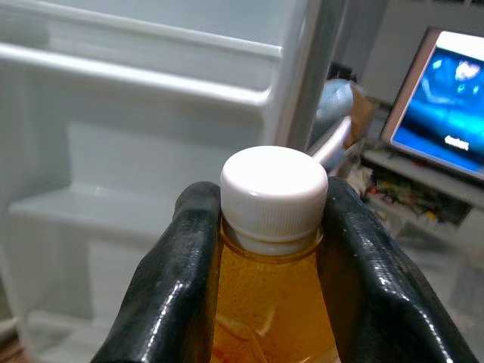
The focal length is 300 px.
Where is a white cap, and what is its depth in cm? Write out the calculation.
Pixel: (274, 185)
Endpoints: (221, 200), (324, 200)
Size in pixels = 324 - 221 = 103 px
Actual size ≈ 2.5 cm
Depth = focal length * actual size / size in pixels = 300 * 2.5 / 103 = 7.3 cm
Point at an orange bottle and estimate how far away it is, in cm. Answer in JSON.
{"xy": [271, 321], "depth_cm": 9.0}
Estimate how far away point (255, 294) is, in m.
0.084
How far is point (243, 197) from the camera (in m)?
0.071
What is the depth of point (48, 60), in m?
0.281
